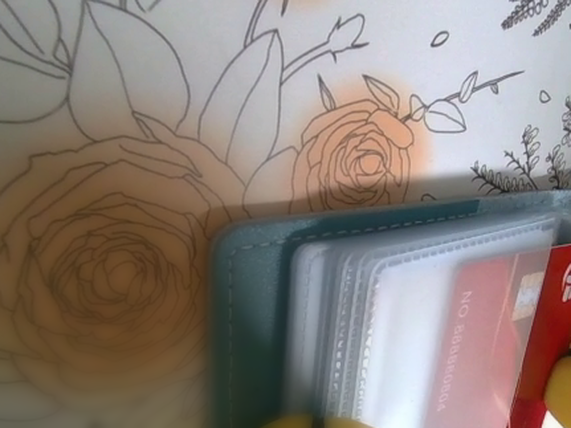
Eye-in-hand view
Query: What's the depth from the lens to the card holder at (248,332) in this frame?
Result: Roughly 8.5 cm
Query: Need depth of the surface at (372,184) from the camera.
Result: Roughly 9.3 cm
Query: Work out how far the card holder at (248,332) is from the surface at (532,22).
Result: Roughly 8.2 cm
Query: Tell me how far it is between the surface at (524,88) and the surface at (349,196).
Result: Roughly 4.8 cm
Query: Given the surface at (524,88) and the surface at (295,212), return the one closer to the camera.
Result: The surface at (295,212)
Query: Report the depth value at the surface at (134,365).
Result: Roughly 7.8 cm
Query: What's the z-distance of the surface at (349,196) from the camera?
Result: Roughly 9.1 cm
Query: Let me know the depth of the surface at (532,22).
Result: Roughly 10.3 cm
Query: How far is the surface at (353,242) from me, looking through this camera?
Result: Roughly 8.6 cm
